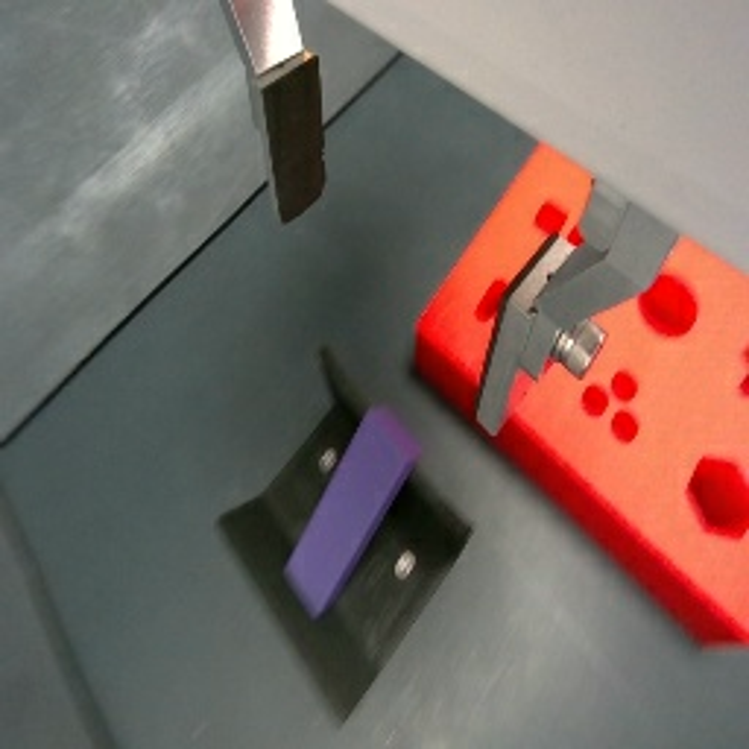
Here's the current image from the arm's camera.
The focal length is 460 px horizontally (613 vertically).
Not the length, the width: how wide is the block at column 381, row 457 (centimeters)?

3.6 cm, roughly.

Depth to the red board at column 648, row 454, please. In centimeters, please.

Roughly 26.9 cm from the viewpoint.

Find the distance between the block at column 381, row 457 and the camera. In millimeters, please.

Its depth is about 255 mm.

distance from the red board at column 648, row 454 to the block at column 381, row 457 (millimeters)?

About 159 mm.

